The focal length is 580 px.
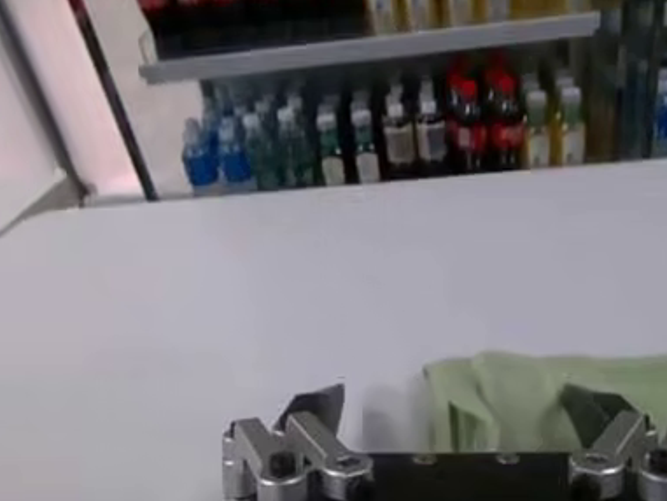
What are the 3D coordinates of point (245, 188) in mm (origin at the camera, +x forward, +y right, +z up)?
(1287, -183, 134)

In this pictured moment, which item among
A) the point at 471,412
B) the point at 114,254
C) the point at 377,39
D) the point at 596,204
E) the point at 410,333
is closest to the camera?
the point at 471,412

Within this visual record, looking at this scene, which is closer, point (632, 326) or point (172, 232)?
point (632, 326)

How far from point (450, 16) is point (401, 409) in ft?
3.330

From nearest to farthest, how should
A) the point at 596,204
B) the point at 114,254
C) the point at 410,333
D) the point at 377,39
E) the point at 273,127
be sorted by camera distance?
1. the point at 410,333
2. the point at 596,204
3. the point at 114,254
4. the point at 377,39
5. the point at 273,127

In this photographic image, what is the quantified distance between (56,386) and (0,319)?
0.080 meters

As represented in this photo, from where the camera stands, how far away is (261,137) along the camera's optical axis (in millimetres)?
1225

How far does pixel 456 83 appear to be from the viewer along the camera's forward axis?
1.180m

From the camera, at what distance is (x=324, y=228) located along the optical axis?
0.353 metres

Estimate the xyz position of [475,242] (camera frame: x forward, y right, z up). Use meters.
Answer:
(0.310, 0.079, 0.004)

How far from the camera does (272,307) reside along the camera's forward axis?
0.293 metres

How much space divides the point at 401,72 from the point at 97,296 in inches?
44.15

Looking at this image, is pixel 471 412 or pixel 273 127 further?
pixel 273 127

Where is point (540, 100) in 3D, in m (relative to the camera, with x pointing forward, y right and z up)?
(1.123, 0.420, 0.305)

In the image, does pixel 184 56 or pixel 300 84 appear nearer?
pixel 184 56

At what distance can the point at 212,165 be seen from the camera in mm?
1279

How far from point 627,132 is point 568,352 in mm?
1001

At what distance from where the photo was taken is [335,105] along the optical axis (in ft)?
4.157

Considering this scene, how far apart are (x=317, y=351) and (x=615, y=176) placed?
223mm

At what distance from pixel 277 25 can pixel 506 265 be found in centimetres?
97.2

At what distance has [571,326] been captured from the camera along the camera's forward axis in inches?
9.49

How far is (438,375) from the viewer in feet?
0.748

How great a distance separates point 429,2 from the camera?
3.504ft
